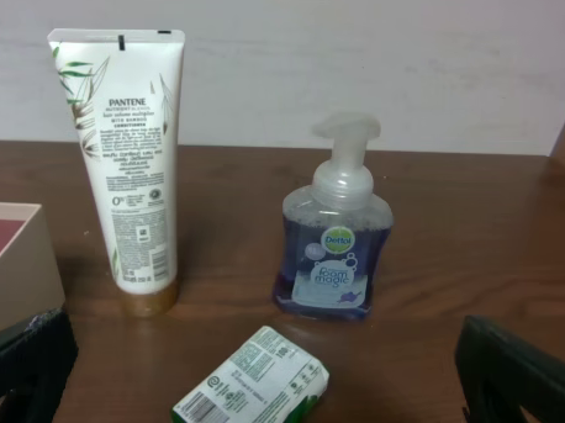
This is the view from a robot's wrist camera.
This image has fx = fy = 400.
Input: What move do the gripper fingers need, in their own frame, to reach the white Pantene tube @ column 119, row 64 in inches? A rough figure will do.
Output: 3 to the left, 2 up, 7 forward
Input: Homework: in the wrist camera image, how far above or below the gripper axis is the green-and-white packet @ column 264, row 387 in inches? A rough figure will do.
Output: 5 down
Input: Would you say the bottle @ column 338, row 217 is less than 14 inches from the gripper's fingertips? Return a boolean.
Output: true
